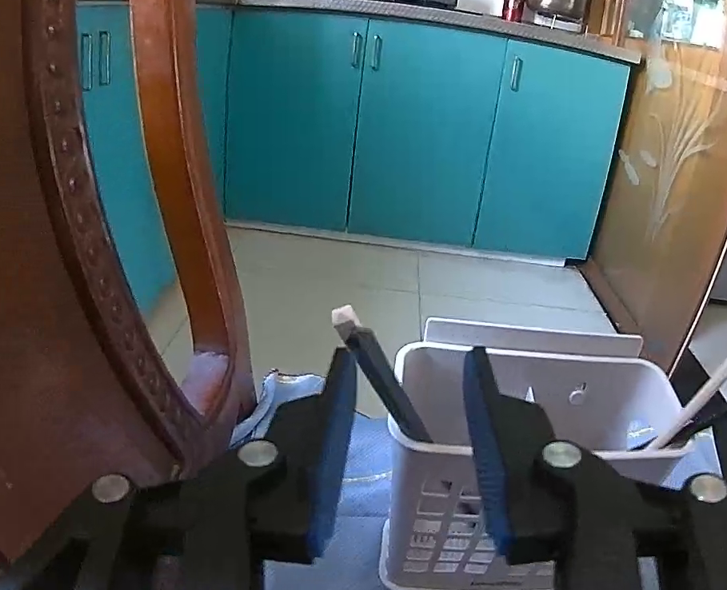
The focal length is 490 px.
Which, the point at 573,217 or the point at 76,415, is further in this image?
the point at 573,217

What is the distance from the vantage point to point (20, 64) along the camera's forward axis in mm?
119

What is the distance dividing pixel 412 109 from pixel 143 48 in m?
1.267

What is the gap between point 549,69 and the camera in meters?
1.274

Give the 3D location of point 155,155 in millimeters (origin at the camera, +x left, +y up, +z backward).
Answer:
(118, 75, -250)

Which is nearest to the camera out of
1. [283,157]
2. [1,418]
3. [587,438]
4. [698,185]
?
[1,418]

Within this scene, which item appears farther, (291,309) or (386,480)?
(291,309)

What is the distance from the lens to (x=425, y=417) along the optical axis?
0.858 ft

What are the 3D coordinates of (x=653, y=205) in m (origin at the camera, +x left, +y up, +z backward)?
(-0.795, 0.232, -1.172)

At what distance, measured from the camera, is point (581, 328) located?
1325 millimetres

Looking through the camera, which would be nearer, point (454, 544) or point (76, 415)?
point (76, 415)

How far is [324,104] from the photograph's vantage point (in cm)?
139.7

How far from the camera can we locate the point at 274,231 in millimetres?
1636

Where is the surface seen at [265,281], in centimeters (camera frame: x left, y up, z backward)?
(27.5, 3.5, -137.1)

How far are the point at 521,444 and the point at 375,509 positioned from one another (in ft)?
0.871

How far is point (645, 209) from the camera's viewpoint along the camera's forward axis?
121.7cm

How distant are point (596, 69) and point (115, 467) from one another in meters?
1.537

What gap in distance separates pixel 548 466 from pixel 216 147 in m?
1.488

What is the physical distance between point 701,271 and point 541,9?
3.800ft

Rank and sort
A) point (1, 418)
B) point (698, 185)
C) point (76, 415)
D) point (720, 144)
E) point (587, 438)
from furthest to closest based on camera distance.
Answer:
point (698, 185) > point (720, 144) > point (587, 438) > point (76, 415) > point (1, 418)

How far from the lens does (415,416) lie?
0.184m

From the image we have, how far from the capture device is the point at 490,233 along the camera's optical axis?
1575 mm

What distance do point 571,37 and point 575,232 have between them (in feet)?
2.132
